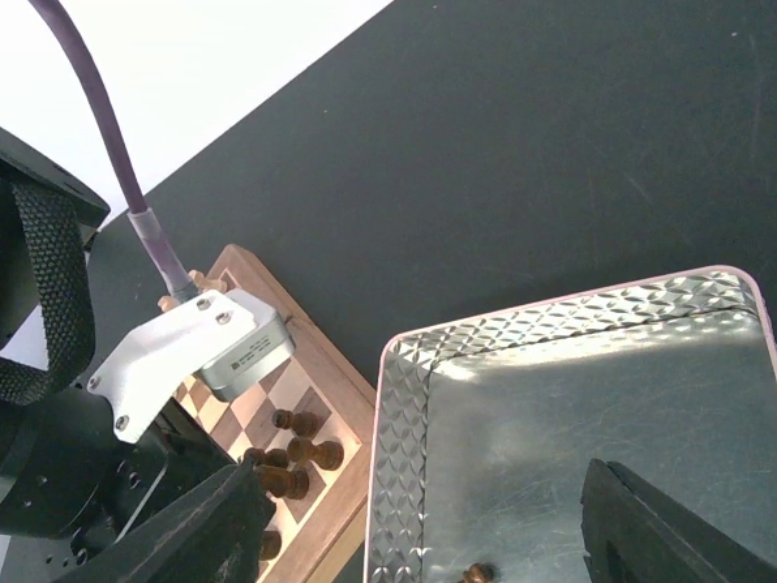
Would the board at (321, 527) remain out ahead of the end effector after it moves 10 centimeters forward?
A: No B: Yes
B: Yes
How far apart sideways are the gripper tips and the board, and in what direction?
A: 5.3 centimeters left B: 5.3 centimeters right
A: 5.3 centimeters left
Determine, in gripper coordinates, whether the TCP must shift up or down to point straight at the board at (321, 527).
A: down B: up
A: down
